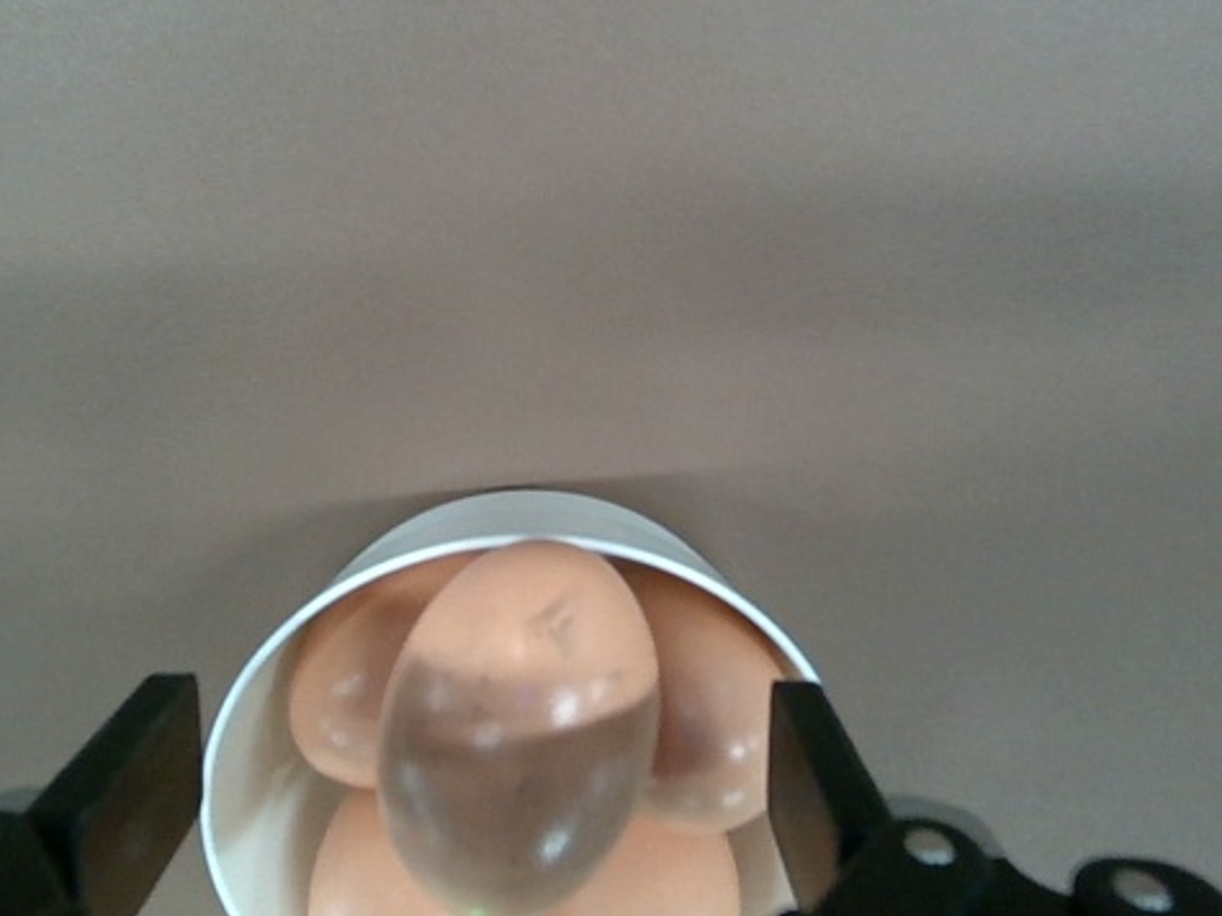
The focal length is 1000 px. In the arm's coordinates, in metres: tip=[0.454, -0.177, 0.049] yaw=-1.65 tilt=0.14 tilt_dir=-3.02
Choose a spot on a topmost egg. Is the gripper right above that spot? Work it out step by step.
Topmost egg: pixel (518, 711)
Where the gripper would land: (494, 703)
Offset right in the image ≈ 0.004 m
Offset up in the image ≈ 0.009 m
Image right, in the arm's axes = (cos(yaw), sin(yaw)) = (cos(-1.65), sin(-1.65)) = (-0.079, -0.997)
Image up, in the arm's axes = (-sin(yaw), cos(yaw)) = (0.997, -0.079)
Move = offset right * image right + offset up * image up = 0.004 * (-0.079, -0.997) + 0.009 * (0.997, -0.079) = (0.009, -0.005) m
New position = tip + move = (0.454, -0.177) + (0.009, -0.005) = (0.463, -0.182) m
Distance to move = sqrt(0.009^2 + (-0.005)^2) = 0.010 m
Lined up (within 0.02 m)? 0.010 < 0.02, so yes
